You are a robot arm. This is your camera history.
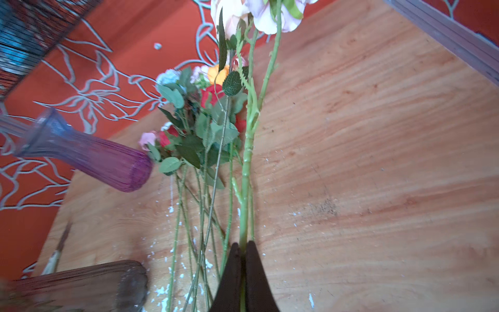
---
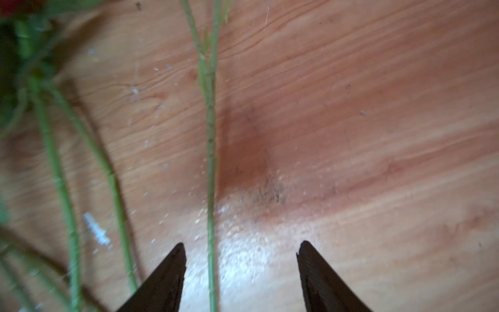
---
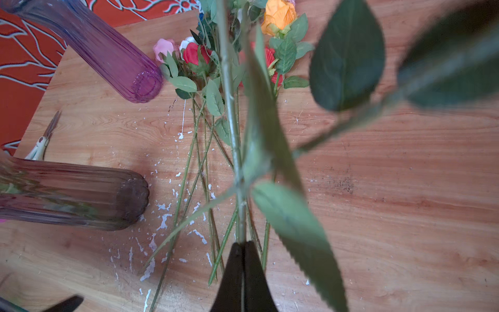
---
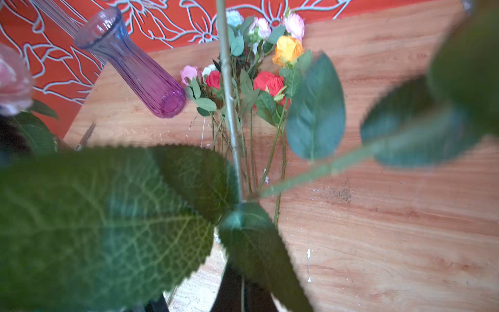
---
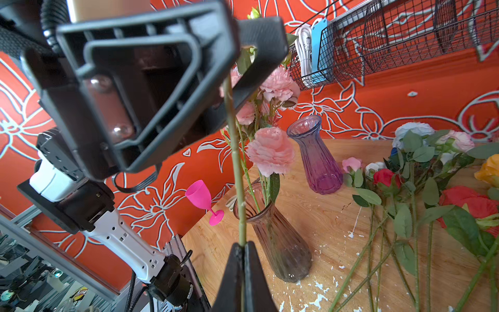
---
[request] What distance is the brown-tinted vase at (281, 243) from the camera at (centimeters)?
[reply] Approximately 37.1 centimetres.
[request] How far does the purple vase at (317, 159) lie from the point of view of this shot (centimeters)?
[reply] Approximately 50.3 centimetres.
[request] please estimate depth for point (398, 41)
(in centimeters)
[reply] Approximately 44.4 centimetres.
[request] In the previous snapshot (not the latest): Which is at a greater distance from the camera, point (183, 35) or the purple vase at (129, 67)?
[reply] Point (183, 35).
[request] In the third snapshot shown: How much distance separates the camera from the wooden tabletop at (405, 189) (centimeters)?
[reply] Approximately 23.7 centimetres.
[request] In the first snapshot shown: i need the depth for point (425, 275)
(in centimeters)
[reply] Approximately 18.0 centimetres.
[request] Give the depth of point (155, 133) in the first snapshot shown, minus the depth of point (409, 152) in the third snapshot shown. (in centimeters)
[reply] 24.2 centimetres.
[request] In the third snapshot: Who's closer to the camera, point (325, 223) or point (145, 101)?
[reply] Point (325, 223).
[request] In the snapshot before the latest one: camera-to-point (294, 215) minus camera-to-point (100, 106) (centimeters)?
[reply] Approximately -31.7 centimetres.
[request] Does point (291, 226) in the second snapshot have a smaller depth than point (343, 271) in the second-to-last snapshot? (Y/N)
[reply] Y.
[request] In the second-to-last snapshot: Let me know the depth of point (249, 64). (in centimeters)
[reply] Approximately 43.1 centimetres.
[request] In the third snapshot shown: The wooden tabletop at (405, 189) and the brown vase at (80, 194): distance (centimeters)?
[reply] Approximately 44.7 centimetres.
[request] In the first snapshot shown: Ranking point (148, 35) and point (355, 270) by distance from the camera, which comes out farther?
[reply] Point (148, 35).
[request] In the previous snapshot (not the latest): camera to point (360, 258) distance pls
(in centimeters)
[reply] Approximately 25.7 centimetres.
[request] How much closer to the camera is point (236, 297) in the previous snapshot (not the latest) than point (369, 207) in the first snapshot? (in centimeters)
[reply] 16.4 centimetres.
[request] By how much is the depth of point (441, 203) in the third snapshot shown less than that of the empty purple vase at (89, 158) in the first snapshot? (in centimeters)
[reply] 14.7 centimetres.
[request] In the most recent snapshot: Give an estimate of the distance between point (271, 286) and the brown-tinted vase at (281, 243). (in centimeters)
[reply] Approximately 13.5 centimetres.
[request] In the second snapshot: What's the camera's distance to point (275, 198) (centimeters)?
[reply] Approximately 13.2 centimetres.
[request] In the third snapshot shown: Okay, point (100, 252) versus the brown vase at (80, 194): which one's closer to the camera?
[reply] The brown vase at (80, 194).
